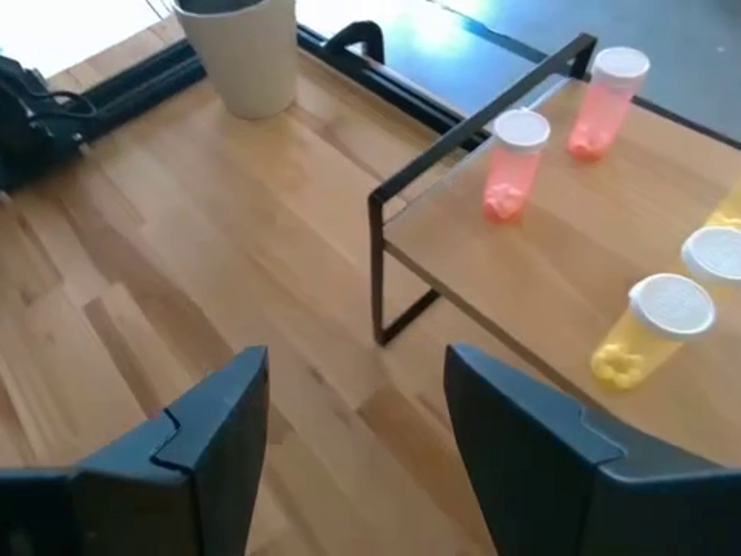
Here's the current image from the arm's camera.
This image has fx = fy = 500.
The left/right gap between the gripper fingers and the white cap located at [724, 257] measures 15.1 centimeters to the right.
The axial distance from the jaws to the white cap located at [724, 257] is 9.2 centimeters.
